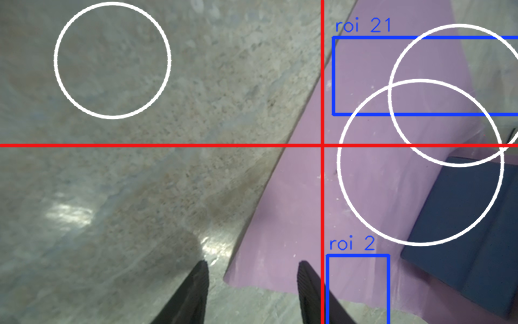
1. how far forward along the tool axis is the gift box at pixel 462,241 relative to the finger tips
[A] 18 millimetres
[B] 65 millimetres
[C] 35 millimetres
B
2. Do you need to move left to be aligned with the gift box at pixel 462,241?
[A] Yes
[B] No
B
